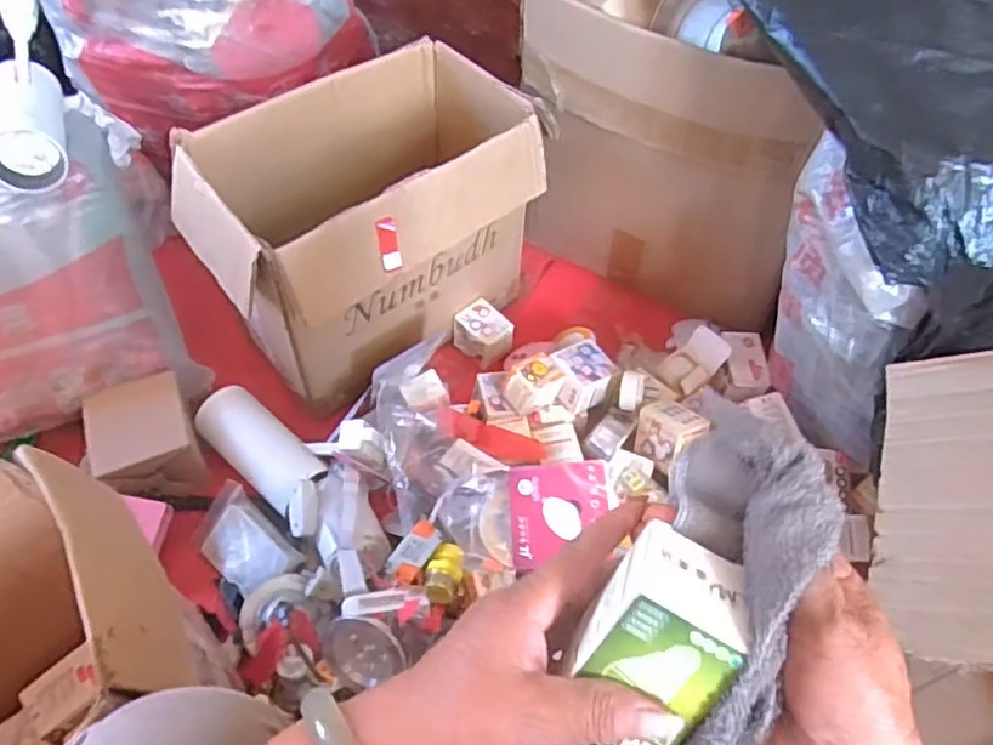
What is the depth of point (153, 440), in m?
0.831
